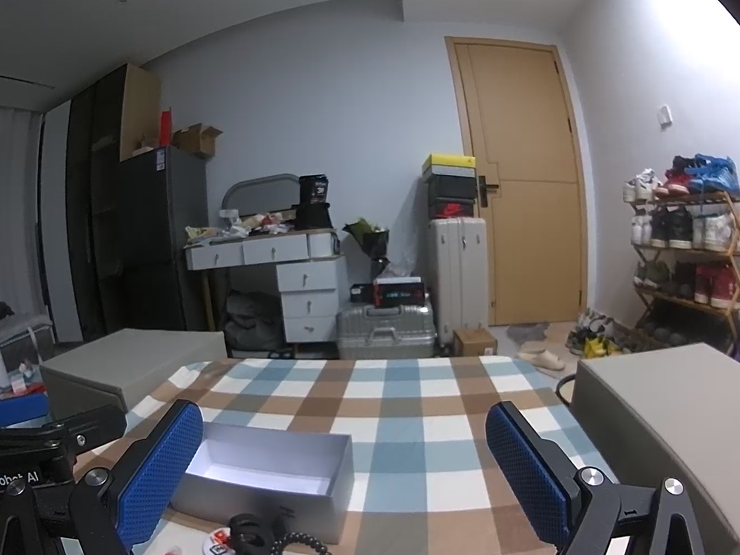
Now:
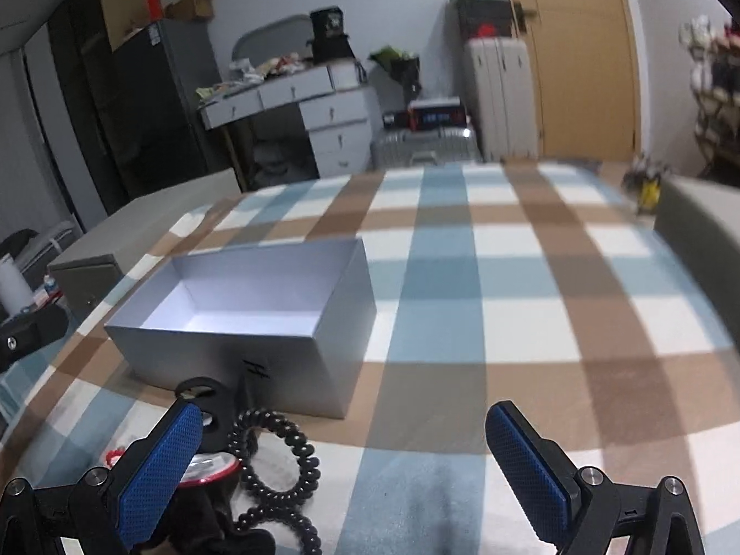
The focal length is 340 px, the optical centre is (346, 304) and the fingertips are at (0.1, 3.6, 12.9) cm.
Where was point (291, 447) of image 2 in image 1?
[318, 553]
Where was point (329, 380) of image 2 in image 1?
[334, 521]
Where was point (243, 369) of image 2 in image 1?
[278, 511]
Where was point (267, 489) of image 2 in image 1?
out of view
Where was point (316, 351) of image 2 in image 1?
[331, 504]
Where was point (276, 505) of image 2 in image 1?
out of view
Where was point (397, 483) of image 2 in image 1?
out of view
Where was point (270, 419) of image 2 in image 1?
[306, 539]
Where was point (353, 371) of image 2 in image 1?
[343, 516]
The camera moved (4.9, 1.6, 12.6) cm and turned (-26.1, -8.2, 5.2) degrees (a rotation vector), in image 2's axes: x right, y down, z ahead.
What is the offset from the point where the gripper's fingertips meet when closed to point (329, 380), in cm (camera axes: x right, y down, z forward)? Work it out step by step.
In image 1: (334, 521)
Lens distortion: large, but it has little effect on this depth
Without the rotation = (334, 521) rotated by (26.1, 8.2, -5.2) degrees = (392, 341)
Shift in x = 392 - 329 = 63 px
Pixels from centre = 392 - 346 = 46 px
Depth = (focal length × move right - pixels from centre × move ahead) / shift = (340 × 4.9 - 46 × 12.6) / 63 = (1666 - 579.6) / 63 = 1086.4 / 63 = 17.2 cm
Right of the camera = (x - centre x) × depth / focal length = (329 - 346) × 17.2 / 340 = -0.9 cm
Down from the camera = (y - centre y) × depth / focal length = (380 - 304) × 17.2 / 340 = 3.8 cm
From the fingertips = (right, down, depth) - fingertips = (-0.9, 3.8, 17.2) - (0.1, 3.6, 12.9) = (-1.0, 0.2, 4.3) cm
If I closed now, would that point be between the fingertips? no
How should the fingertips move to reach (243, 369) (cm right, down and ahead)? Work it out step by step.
In image 1: (278, 511)
Lens distortion: large, but it has little effect on this depth
Without the rotation = (278, 511) rotated by (26.1, 8.2, -5.2) degrees = (344, 336)
Shift in x = 344 - 243 = 101 px
Pixels from centre = 344 - 346 = -2 px
Depth = (focal length × move right - pixels from centre × move ahead) / shift = (340 × 4.9 - (-2) × 12.6) / 101 = (1666 - (-25.2)) / 101 = 1691.2 / 101 = 16.7 cm
Right of the camera ≈ -5.3 cm
Down from the camera ≈ 3.4 cm
From the fingertips = (right, down, depth) - fingertips = (-5.3, 3.4, 16.7) - (0.1, 3.6, 12.9) = (-5.4, -0.2, 3.8) cm
If I closed now, would that point be between the fingertips? no
